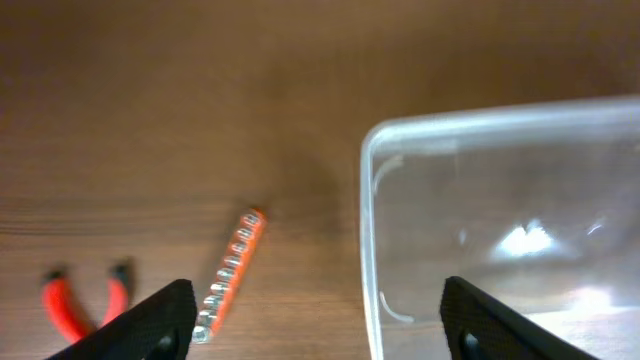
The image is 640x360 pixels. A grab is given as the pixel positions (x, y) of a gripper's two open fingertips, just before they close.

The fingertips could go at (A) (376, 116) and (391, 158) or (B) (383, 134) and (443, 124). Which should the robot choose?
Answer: A

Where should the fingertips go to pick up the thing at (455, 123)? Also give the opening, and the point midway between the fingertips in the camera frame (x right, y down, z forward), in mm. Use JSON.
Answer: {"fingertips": [[410, 109], [418, 155]], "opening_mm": 32, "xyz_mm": [63, -33, 219]}

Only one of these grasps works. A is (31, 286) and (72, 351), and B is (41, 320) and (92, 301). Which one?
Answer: B

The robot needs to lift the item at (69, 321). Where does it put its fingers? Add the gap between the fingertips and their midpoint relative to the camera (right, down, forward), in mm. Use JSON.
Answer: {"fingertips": [[50, 317], [82, 301]], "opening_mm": 32, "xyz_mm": [-229, 115, 288]}

